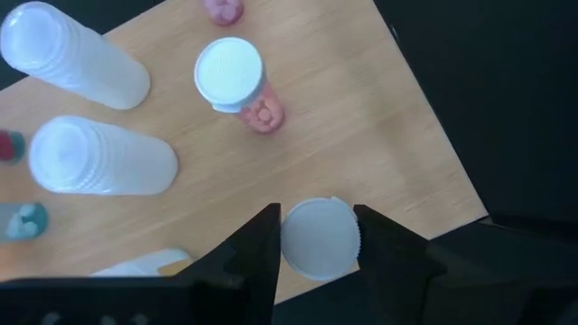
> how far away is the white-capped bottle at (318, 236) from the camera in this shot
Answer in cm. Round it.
The depth at the white-capped bottle at (318, 236) is 10cm.
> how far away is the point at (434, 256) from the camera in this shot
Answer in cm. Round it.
The depth at the point at (434, 256) is 7cm.
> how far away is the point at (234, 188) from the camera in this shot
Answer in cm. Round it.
The depth at the point at (234, 188) is 17cm.
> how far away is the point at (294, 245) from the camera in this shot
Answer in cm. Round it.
The depth at the point at (294, 245) is 10cm.
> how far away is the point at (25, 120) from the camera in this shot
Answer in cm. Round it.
The depth at the point at (25, 120) is 19cm.
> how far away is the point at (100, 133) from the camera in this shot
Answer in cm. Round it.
The depth at the point at (100, 133) is 12cm.
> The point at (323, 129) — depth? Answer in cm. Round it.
Relative to the camera, the point at (323, 129) sits at a depth of 16cm.
